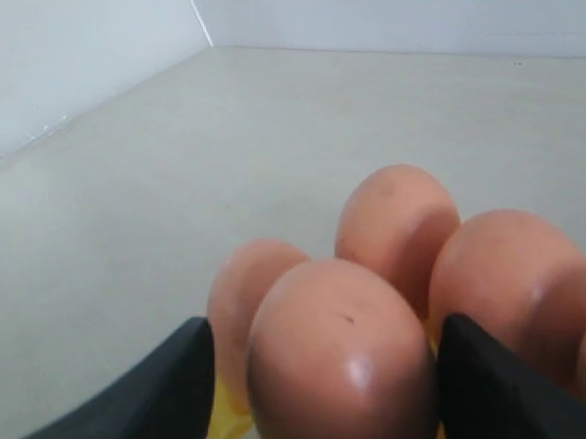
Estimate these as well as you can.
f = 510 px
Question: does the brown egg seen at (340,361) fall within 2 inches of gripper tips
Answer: Yep

